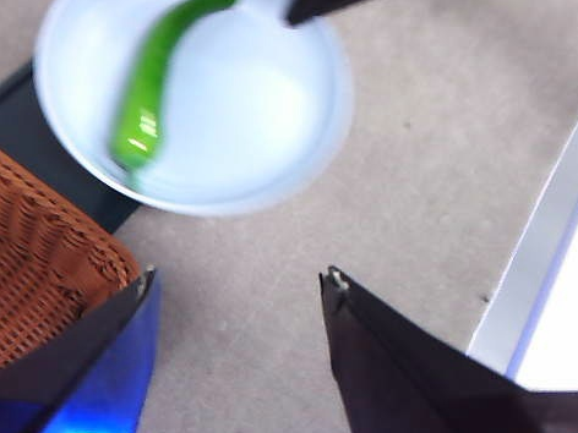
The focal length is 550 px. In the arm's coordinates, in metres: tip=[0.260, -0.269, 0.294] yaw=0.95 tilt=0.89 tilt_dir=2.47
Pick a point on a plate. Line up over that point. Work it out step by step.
Plate: at (260, 94)
Spot straight below the gripper: (221, 426)
Error right in the picture ≈ 0.029 m
Error up in the picture ≈ 0.250 m
Picture right, in the arm's axes = (cos(yaw), sin(yaw)) = (cos(0.95), sin(0.95)) = (0.582, 0.813)
Picture up, in the arm's axes = (-sin(yaw), cos(yaw)) = (-0.813, 0.582)
Move = error right × picture right + error up × picture up = 0.029 × (0.582, 0.813) + 0.250 × (-0.813, 0.582) = (-0.186, 0.169) m
New position = tip + move = (0.260, -0.269) + (-0.186, 0.169) = (0.074, -0.100) m
Distance to move = √((-0.186)² + 0.169²) = 0.251 m
Lined up before moving (within 0.02 m)? 0.251 ≥ 0.02, so no
